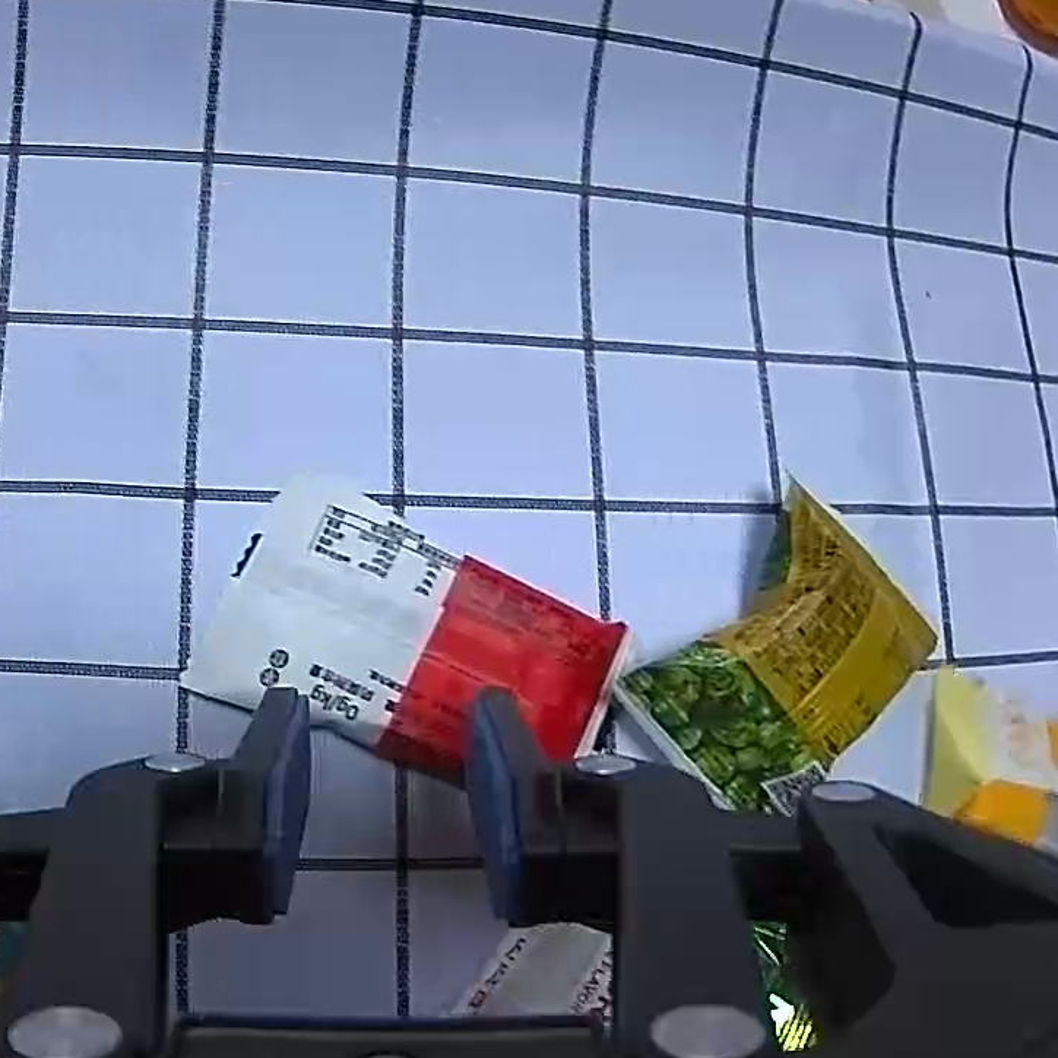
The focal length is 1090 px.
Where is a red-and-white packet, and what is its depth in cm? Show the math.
Location: (425, 634)
Edge pixels: (235, 576), (601, 714)
Span in pixels = √((601 - 235)² + (714 - 576)²) = 391 px
Physical span ≈ 7.5 cm
Distance from the camera = focal length × physical span / span in pixels = 1090 × 7.5 / 391 = 20.9 cm
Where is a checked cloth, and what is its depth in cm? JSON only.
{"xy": [236, 211], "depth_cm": 22.5}
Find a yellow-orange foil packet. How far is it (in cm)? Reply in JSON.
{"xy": [1003, 766], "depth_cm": 20.3}
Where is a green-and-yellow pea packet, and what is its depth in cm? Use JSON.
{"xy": [791, 664], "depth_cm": 18.7}
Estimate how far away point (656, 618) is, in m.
0.22
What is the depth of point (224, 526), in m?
0.21
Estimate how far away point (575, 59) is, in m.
0.23
